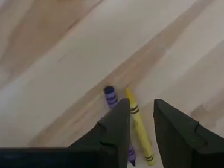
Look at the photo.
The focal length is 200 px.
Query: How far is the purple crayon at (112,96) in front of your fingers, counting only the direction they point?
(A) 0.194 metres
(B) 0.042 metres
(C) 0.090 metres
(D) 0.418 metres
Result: B
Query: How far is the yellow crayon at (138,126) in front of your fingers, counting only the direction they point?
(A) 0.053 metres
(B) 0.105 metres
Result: A
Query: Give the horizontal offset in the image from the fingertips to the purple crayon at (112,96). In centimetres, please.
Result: 2.0 centimetres to the left
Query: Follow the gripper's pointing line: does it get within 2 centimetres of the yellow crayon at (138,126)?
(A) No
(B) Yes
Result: A
